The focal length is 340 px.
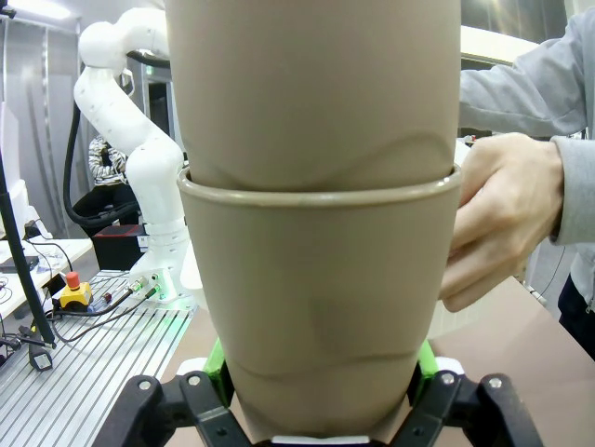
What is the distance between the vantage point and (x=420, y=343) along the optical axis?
9.3 cm

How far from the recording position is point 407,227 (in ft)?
0.222

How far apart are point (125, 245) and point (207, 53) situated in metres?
2.484

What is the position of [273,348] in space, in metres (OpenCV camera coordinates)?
(-0.006, 0.029, 0.082)

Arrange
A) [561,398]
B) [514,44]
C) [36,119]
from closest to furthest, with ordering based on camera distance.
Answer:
[561,398] < [36,119] < [514,44]

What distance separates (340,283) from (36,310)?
60.3cm

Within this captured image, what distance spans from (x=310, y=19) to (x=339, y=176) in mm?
30

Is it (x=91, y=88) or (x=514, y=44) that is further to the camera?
(x=514, y=44)

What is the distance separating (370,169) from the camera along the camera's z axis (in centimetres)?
6.3

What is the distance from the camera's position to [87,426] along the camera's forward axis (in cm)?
43.0

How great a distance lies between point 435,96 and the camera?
6.1 cm

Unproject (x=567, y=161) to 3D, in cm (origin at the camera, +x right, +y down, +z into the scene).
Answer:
(17.8, -4.9, 16.4)

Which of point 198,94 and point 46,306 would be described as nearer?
point 198,94

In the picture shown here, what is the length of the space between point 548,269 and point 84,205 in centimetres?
424.7

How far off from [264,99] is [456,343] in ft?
1.520

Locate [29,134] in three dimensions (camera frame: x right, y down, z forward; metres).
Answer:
(-2.867, -1.096, 2.633)

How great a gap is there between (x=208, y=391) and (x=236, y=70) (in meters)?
0.087

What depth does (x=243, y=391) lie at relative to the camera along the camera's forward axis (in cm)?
10.1

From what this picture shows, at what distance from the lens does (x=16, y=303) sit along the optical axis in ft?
1.953

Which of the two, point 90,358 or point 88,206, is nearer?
point 90,358

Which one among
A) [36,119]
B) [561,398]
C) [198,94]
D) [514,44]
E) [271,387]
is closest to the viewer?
[198,94]

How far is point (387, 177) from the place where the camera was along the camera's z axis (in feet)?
0.211

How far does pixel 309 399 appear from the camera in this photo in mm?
89
